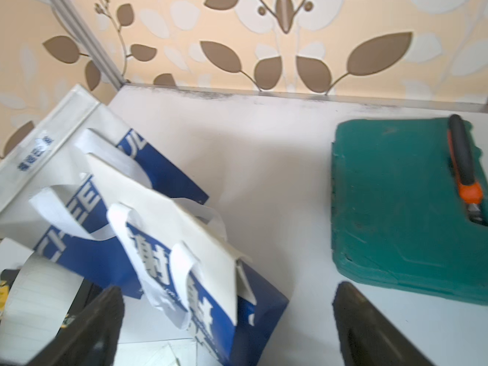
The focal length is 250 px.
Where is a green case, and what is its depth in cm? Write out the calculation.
Location: (407, 240)
Edge pixels: (432, 294), (433, 119)
Size in pixels = √((433 - 432)² + (294 - 119)²) = 175 px
Physical size ≈ 23.4 cm
Depth = focal length · physical size / size in pixels = 250 · 23.4 / 175 = 33.4 cm
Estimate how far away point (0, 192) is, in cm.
28.8
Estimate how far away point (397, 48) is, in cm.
44.3
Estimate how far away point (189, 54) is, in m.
0.636
